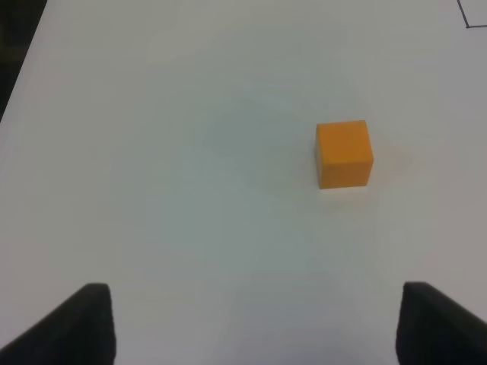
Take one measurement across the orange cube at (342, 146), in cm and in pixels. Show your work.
Real size ≈ 5.5 cm
Endpoints: (341, 121), (346, 187)
Size in the image = √((346 − 341)² + (187 − 121)²) = 66 px
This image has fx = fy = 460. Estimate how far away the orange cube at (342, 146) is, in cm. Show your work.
Depth = focal length × real size / size in the image = 460 × 5.5 / 66 = 38.3 cm
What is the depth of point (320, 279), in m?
0.356
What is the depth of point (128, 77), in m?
0.481
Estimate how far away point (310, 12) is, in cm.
50.7
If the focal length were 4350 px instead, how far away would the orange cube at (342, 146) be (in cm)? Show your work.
Depth = focal length × real size / size in the image = 4350 × 5.5 / 66 = 362.5 cm
